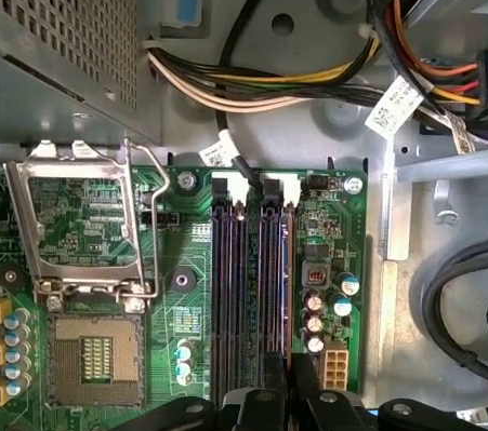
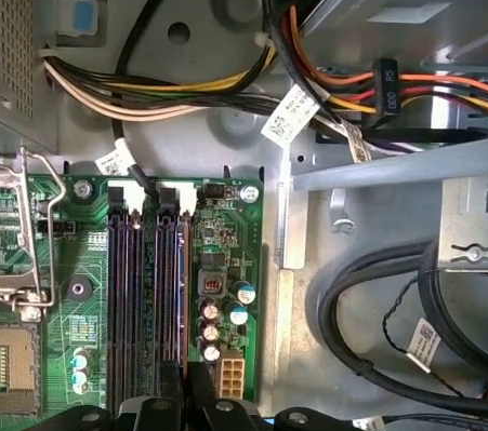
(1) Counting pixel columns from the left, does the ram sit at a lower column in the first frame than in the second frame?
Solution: No
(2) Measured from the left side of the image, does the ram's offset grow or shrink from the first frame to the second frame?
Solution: Shrink
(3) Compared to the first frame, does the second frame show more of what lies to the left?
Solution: No
